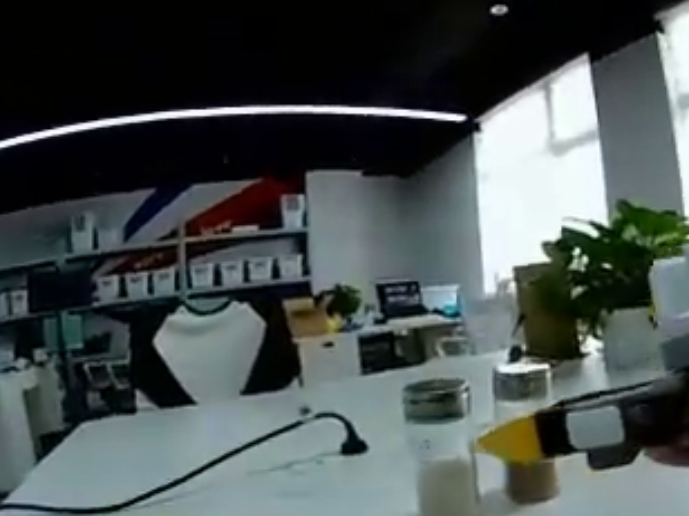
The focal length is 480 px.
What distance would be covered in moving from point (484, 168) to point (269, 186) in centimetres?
243.4

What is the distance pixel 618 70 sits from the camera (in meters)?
2.563

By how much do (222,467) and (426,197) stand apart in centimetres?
506.5

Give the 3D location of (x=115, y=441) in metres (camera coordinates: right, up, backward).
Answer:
(-0.469, -0.311, -0.785)

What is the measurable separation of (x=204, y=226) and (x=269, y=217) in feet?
2.455

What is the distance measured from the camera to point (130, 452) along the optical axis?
2.287 ft

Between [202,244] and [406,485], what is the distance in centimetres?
488.1

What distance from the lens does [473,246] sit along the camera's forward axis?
14.691 feet

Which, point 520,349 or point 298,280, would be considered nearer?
point 520,349

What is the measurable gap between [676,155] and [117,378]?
490.7 centimetres

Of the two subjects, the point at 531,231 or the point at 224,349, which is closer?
the point at 224,349

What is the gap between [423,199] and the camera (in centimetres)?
547.0

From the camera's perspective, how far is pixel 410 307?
3458 millimetres

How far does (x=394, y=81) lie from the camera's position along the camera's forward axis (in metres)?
3.868

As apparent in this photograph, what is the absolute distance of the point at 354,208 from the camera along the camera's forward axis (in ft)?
18.010

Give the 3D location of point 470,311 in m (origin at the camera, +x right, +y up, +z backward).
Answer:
(0.506, -0.214, -1.829)

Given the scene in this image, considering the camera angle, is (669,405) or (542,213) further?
(542,213)

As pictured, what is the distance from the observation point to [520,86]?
11.721 ft

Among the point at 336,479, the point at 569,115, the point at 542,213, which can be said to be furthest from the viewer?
the point at 542,213

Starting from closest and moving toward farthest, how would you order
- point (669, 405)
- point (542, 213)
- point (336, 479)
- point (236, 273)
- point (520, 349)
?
point (669, 405) < point (336, 479) < point (520, 349) < point (542, 213) < point (236, 273)

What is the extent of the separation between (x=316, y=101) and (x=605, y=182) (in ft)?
8.570

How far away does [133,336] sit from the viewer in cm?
115.8

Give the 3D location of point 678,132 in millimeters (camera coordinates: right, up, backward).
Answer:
(1834, 817, -2155)
